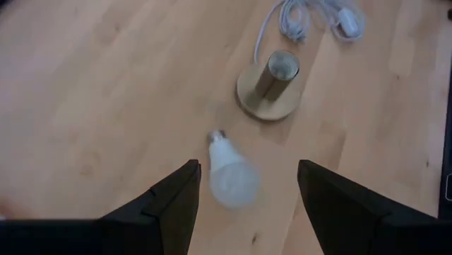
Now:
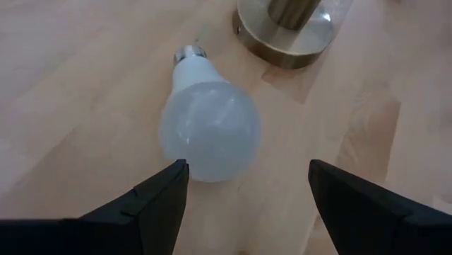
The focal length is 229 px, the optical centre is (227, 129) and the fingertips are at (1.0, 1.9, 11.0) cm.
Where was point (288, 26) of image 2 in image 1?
[270, 98]
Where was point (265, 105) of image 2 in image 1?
[261, 152]
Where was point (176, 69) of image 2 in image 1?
[211, 147]
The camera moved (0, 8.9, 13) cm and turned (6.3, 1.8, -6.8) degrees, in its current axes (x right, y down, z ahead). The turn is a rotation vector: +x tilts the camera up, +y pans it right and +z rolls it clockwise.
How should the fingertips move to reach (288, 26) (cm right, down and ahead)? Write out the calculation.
Match in image 1: (270, 98)
Lens distortion: small
With the camera's turn undone = (270, 98) rotated by (-6.3, -1.8, 6.8) degrees = (264, 128)
Shift in y = 128 - 26 = 102 px
Pixels from centre = 128 - 129 = -1 px
Depth = (focal length × move down - pixels from centre × move ahead) / shift = (229 × 8.9 - (-1) × 13) / 102 = (2038.1 - (-13)) / 102 = 2051.1 / 102 = 20.1 cm
Right of the camera = (x - centre x) × depth / focal length = (288 - 227) × 20.1 / 229 = 5.4 cm
Down from the camera = (y - centre y) × depth / focal length = (26 - 129) × 20.1 / 229 = -9.0 cm
From the fingertips = (right, down, depth) - fingertips = (5.4, -9.0, 20.1) - (1.0, 1.9, 11.0) = (4.4, -10.9, 9.1) cm
Between the fingers? no
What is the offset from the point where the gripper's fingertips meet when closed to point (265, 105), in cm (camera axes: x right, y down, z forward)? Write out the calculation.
Match in image 1: (261, 152)
Lens distortion: small
With the camera's turn undone = (261, 152) rotated by (-6.3, -1.8, 6.8) degrees = (250, 181)
Shift in y = 181 - 105 = 76 px
Pixels from centre = 181 - 129 = 52 px
Depth = (focal length × move down - pixels from centre × move ahead) / shift = (229 × 8.9 - 52 × 13) / 76 = (2038.1 - 676) / 76 = 1362.1 / 76 = 17.9 cm
Right of the camera = (x - centre x) × depth / focal length = (265 - 227) × 17.9 / 229 = 3.0 cm
Down from the camera = (y - centre y) × depth / focal length = (105 - 129) × 17.9 / 229 = -1.9 cm
From the fingertips = (right, down, depth) - fingertips = (3.0, -1.9, 17.9) - (1.0, 1.9, 11.0) = (2.0, -3.8, 6.9) cm
Between the fingers? no
